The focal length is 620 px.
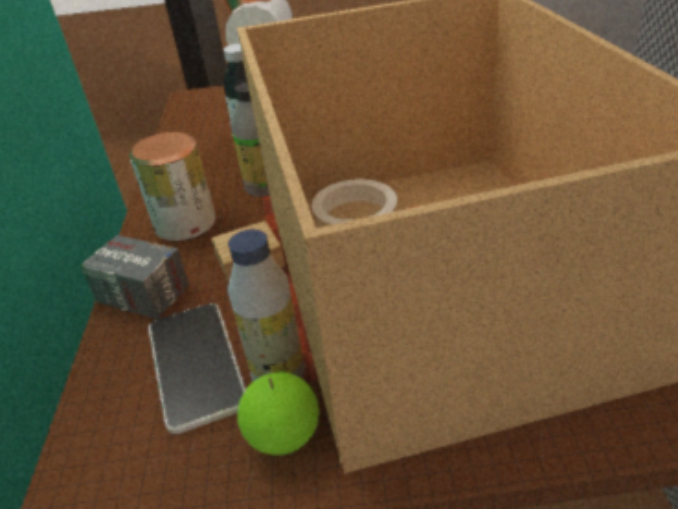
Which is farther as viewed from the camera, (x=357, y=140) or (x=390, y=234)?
(x=357, y=140)

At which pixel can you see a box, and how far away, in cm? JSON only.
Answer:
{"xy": [136, 276], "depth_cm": 61.4}

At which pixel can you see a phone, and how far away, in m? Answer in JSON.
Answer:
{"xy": [195, 368], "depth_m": 0.567}

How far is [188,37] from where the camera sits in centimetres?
258.1

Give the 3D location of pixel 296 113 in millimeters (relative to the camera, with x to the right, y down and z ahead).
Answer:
(-49, -162, 717)

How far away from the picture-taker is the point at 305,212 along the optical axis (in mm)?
361

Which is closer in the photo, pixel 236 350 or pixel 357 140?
pixel 236 350

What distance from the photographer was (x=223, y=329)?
0.603 m

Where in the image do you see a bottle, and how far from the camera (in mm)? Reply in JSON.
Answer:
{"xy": [263, 307], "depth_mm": 486}

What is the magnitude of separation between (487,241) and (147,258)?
38.8 cm

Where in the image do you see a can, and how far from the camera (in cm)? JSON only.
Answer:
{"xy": [173, 186], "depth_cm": 69.6}

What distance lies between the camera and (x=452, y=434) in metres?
0.476

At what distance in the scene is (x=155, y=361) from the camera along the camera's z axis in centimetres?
58.0

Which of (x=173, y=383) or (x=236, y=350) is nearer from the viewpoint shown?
(x=173, y=383)

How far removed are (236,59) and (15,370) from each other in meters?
0.479

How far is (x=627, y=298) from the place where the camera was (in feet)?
1.413

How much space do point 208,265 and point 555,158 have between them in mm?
393

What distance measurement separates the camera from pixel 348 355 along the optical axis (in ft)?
1.314

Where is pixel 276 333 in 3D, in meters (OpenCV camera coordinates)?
(-0.051, 0.064, 0.505)

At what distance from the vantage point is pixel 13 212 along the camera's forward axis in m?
0.829

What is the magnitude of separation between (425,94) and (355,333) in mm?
434
